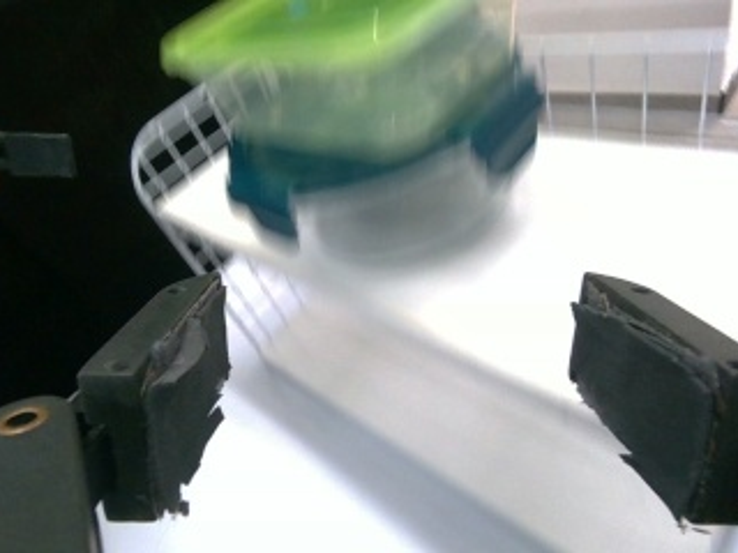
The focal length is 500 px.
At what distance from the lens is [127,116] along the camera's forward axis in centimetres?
114.5

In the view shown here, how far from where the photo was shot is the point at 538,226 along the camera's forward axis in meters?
0.256

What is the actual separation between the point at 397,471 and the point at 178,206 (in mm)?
260

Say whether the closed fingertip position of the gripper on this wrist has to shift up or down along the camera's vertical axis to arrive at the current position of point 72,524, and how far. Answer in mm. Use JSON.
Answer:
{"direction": "down", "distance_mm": 19}

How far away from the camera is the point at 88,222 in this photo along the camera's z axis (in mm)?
1122

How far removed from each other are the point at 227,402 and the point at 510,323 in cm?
35.1

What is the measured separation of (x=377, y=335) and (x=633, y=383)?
39.6cm

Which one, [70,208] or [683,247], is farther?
[70,208]

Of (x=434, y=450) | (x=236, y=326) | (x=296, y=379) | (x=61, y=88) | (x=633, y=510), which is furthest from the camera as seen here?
(x=61, y=88)

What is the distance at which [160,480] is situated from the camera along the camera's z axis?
0.234ft

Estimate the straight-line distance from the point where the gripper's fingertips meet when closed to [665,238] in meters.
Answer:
0.178

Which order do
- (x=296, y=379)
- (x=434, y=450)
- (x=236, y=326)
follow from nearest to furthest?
(x=434, y=450) → (x=296, y=379) → (x=236, y=326)

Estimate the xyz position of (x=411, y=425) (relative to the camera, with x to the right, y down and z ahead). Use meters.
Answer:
(0.033, 0.116, 0.394)

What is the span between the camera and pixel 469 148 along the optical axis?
20.9cm

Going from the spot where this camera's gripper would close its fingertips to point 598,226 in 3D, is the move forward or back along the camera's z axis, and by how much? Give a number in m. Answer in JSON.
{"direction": "forward", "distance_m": 0.135}

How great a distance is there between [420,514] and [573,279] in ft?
0.724

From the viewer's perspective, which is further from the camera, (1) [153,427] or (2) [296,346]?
(2) [296,346]

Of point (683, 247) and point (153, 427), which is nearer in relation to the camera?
point (153, 427)

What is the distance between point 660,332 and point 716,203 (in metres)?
0.210

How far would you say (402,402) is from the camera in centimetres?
41.1

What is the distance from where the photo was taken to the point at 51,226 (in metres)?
1.069

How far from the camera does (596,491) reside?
1.047 ft

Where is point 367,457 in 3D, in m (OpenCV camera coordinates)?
(-0.001, 0.145, 0.402)

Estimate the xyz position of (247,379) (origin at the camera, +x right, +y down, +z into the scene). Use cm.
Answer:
(-12.2, 10.3, 50.1)

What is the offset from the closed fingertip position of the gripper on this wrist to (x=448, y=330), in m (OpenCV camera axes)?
(0.029, 0.018, 0.111)

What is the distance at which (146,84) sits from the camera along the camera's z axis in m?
1.159

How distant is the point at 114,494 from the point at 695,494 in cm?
8.1
